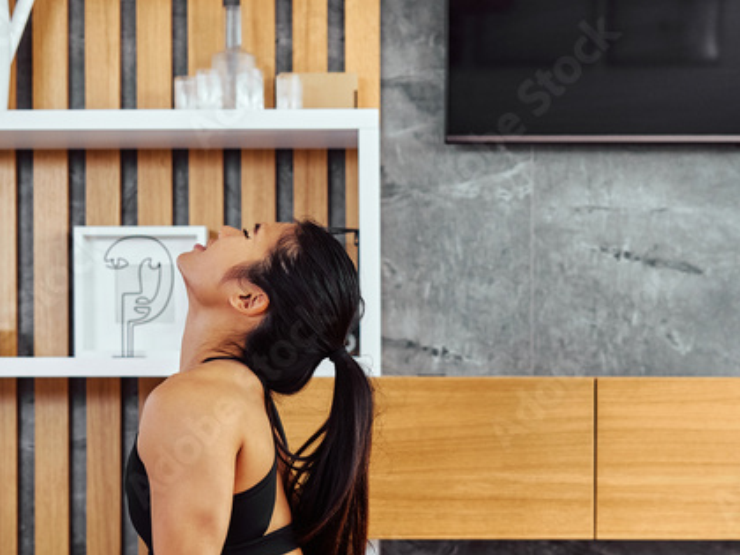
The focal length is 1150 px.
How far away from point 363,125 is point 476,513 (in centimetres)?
91

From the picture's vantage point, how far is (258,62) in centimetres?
296

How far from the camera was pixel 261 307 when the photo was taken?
1.58 meters

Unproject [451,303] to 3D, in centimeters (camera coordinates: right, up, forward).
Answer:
(21, -7, 293)

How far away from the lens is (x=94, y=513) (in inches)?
113

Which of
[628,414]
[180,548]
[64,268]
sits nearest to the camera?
[180,548]

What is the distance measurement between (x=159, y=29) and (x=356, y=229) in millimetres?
720

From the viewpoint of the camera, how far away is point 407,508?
2482 millimetres

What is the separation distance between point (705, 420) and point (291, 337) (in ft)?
4.11

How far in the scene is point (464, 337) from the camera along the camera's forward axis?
292 centimetres

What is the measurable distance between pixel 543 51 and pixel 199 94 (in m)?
0.85

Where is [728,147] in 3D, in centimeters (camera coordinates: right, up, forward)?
(91, 33, 294)

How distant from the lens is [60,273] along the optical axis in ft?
9.60

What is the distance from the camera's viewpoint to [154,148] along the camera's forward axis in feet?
9.62

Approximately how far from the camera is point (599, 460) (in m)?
2.47

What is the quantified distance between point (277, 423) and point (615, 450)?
3.72 ft

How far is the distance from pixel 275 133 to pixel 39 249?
70cm

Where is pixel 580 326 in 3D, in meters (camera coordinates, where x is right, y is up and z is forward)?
(0.54, -0.13, 2.91)

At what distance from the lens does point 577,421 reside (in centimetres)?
248

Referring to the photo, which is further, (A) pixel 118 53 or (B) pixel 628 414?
(A) pixel 118 53

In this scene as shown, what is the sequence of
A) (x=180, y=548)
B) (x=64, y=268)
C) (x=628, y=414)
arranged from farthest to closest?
(x=64, y=268)
(x=628, y=414)
(x=180, y=548)

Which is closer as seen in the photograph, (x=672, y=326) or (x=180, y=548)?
(x=180, y=548)
